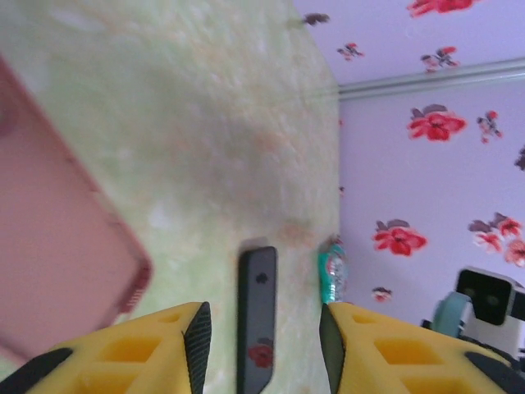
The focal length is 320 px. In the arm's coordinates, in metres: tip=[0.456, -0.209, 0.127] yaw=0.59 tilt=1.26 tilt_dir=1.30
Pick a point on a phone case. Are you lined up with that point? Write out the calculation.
Phone case: at (57, 246)
Where the gripper would land if it went straight down: (35, 278)
Gap right in the image ≈ 0.008 m
Gap up in the image ≈ 0.014 m
Image right, in the arm's axes = (cos(yaw), sin(yaw)) = (cos(0.59), sin(0.59)) = (0.831, 0.556)
Image up, in the arm's axes = (-sin(yaw), cos(yaw)) = (-0.556, 0.831)
Move = gap right · image right + gap up · image up = 0.008 · (0.831, 0.556) + 0.014 · (-0.556, 0.831) = (-0.001, 0.016) m
Goal = tip + move = (0.456, -0.209) + (-0.001, 0.016) = (0.455, -0.193) m
Length of the move = √((-0.001)² + 0.016²) = 0.016 m
Lined up (within 0.02 m)? 0.016 < 0.02, so yes
